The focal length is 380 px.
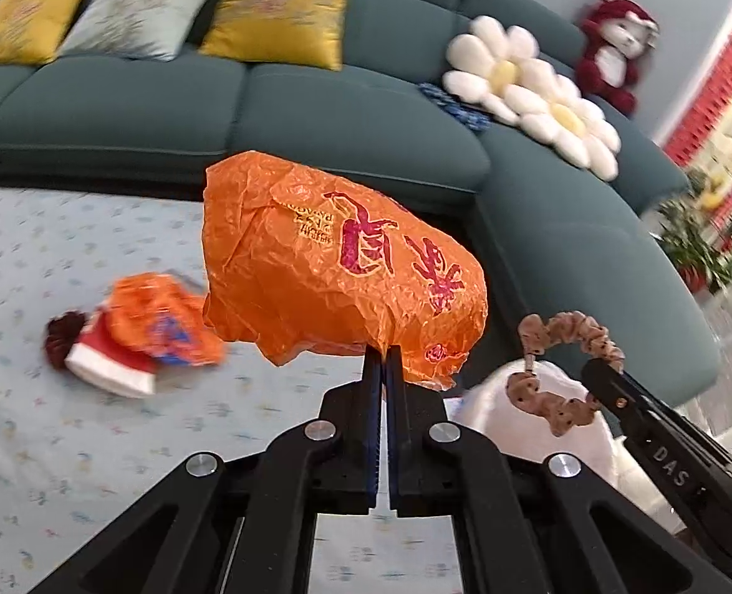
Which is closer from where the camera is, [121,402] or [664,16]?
[121,402]

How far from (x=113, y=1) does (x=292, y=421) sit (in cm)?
123.0

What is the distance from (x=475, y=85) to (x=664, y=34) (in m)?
1.18

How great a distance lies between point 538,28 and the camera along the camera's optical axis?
1.25 meters

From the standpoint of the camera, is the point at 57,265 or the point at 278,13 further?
the point at 278,13

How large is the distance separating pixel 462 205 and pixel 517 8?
3.292ft

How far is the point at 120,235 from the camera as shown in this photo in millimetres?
433

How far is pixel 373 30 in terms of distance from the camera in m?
1.10

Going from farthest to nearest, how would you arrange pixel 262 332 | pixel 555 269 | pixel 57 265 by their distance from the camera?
pixel 555 269 → pixel 57 265 → pixel 262 332

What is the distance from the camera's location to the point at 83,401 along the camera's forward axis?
0.30 metres

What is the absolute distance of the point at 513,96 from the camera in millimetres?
1221

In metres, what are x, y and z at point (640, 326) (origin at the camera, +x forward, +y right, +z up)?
(0.723, 0.631, -0.086)

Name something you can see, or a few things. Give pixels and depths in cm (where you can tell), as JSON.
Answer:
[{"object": "red-and-white package", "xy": [111, 368], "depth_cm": 30.0}, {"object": "crumpled orange plastic bag", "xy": [345, 269], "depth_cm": 12.1}, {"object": "scrunchie", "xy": [570, 368]}]

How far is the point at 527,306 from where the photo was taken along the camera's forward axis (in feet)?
2.66

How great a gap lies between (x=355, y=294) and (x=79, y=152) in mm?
936

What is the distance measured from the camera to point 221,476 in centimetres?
6.9

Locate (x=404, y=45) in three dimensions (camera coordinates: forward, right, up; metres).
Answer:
(1.157, 0.131, 0.896)

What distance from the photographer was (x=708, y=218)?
1867 mm
